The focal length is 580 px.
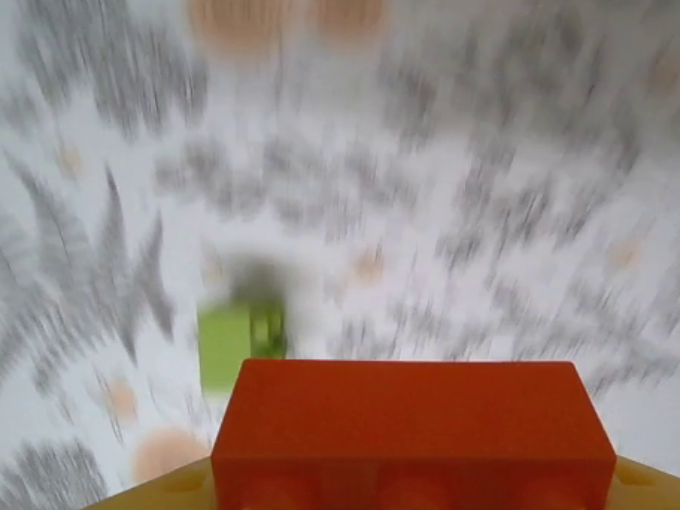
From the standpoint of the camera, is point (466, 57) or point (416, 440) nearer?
point (416, 440)

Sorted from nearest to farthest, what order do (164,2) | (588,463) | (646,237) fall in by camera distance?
(588,463) → (646,237) → (164,2)

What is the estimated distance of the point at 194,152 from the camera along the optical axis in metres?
0.237

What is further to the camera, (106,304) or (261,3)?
(106,304)

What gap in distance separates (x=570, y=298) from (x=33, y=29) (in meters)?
0.237

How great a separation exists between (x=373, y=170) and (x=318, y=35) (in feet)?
0.181

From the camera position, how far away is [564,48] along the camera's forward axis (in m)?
0.208

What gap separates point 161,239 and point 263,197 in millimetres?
46

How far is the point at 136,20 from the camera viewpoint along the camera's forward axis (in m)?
0.235

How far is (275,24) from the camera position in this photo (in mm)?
226

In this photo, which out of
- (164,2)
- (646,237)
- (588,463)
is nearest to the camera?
(588,463)

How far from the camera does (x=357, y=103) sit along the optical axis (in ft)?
0.735

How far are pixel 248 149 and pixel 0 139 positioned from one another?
0.104 metres

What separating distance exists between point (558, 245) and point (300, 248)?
100mm

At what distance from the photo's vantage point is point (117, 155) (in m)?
0.243

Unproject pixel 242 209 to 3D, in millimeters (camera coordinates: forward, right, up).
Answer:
(236, -38, 18)

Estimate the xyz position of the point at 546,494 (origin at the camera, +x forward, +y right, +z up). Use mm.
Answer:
(69, 25, -29)

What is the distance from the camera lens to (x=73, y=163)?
247 mm

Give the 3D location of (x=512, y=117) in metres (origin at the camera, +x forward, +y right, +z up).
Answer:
(0.214, 0.065, 0.052)

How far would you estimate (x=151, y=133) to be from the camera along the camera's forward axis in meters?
0.239

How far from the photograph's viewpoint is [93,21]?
239 millimetres

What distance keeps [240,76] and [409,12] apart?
0.069 metres

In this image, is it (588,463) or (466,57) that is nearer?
(588,463)
